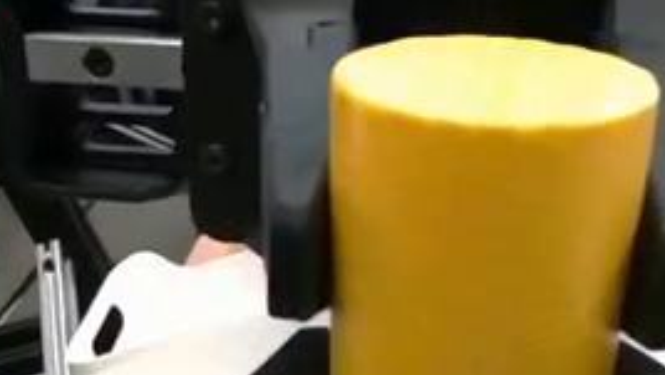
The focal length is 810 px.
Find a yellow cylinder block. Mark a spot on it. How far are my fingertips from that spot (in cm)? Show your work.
Where the fingertips would meet: at (443, 364), depth ≈ 10.9 cm
Yellow cylinder block: at (490, 316), depth ≈ 7.4 cm
Forward = object depth - fingertip depth = 7.4 - 10.9 = -3.5 cm
Right of the fingertips ≈ 0.1 cm
Down from the fingertips ≈ -1.0 cm
Distance = √(forward² + right² + down²) = √((-3.5)² + 0.1² + (-1.0)²) = 3.6 cm
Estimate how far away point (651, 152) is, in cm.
8.4
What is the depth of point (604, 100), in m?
0.07
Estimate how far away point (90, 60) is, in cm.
15.4
